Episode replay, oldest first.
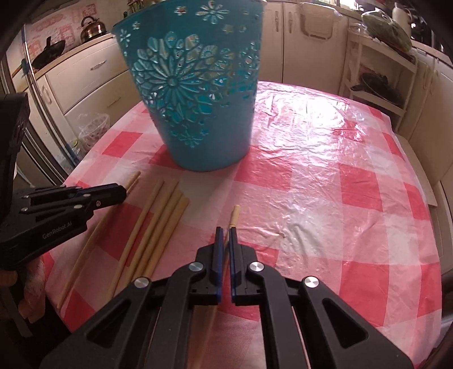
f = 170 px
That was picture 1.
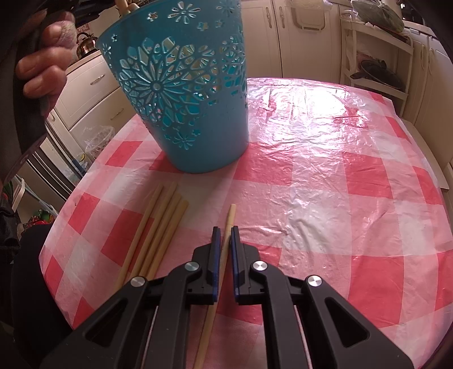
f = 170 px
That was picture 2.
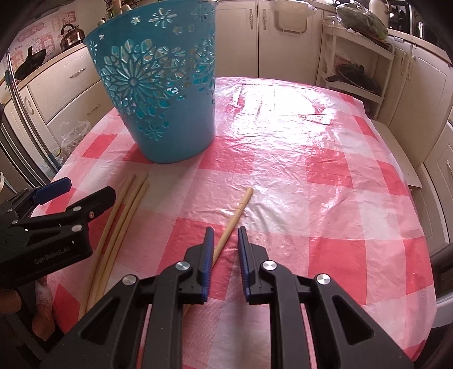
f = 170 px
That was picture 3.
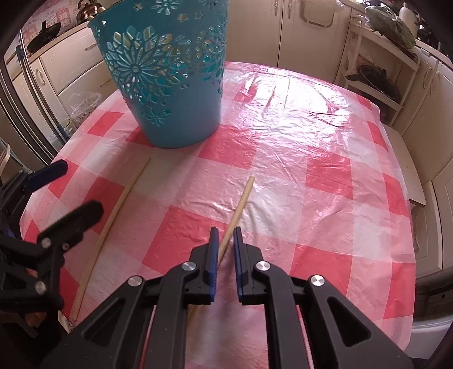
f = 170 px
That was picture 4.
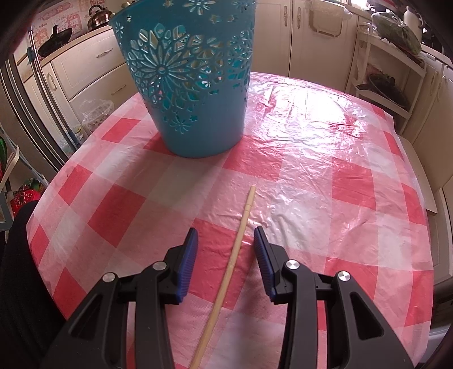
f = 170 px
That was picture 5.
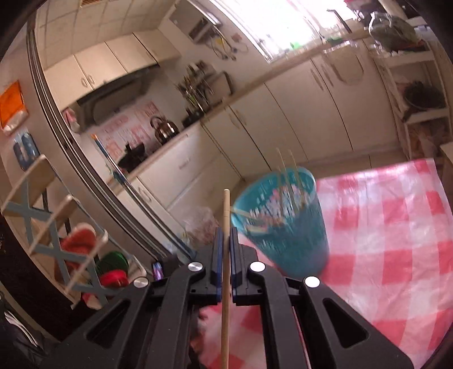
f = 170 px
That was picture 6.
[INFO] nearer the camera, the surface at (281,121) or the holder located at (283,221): The holder located at (283,221)
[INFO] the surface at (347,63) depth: 52.7 cm
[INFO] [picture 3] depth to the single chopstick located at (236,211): 14.2 cm
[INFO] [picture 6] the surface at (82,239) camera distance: 36.9 cm
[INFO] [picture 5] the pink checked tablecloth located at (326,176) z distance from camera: 15.3 cm
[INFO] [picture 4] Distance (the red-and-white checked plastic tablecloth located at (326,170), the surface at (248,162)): 8.2 cm
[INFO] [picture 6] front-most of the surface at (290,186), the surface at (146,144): The surface at (290,186)
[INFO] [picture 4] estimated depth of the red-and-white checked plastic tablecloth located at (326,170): 15.9 cm
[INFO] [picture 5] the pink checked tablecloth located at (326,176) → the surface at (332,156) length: 3.4 cm
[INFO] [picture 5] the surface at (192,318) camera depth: 9.4 cm
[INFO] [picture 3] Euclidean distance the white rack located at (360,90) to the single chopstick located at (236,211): 93.6 cm
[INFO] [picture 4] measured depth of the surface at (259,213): 14.0 cm
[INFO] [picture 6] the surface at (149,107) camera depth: 175.1 cm
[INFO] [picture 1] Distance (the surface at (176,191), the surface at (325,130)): 21.1 cm
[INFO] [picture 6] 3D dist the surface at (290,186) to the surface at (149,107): 203.7 cm
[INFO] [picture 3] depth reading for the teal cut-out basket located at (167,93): 11.8 cm
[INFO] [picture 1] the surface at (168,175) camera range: 18.1 cm
